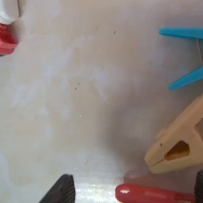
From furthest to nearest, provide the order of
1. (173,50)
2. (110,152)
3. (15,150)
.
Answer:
(15,150)
(110,152)
(173,50)

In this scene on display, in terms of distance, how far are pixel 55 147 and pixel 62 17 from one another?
0.244ft

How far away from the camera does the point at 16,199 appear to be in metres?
0.15

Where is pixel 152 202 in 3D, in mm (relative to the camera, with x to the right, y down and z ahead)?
(27, 48, 112)

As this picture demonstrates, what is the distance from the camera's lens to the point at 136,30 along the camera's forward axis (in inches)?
4.38

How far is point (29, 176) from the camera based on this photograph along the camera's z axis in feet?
0.49

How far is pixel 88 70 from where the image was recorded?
0.410ft

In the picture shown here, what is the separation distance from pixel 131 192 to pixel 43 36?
0.10 metres

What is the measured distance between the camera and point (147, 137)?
116 mm

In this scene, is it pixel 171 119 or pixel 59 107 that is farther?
pixel 59 107

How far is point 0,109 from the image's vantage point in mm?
152

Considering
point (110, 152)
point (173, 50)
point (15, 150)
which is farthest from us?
point (15, 150)

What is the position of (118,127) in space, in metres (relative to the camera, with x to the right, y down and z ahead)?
(0.011, 0.014, 0.122)

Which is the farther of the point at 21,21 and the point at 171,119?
the point at 21,21

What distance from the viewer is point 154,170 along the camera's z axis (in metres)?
0.11

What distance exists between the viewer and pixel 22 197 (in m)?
0.15

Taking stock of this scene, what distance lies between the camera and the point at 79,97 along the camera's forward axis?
0.13 m

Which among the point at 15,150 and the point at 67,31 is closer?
the point at 67,31

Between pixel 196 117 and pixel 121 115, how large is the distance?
0.04 meters

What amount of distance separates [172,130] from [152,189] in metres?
0.04

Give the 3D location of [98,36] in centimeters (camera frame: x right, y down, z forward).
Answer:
(-0.1, -3.6, 12.0)

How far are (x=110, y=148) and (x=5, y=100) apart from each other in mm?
76

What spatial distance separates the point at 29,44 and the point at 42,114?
42 millimetres
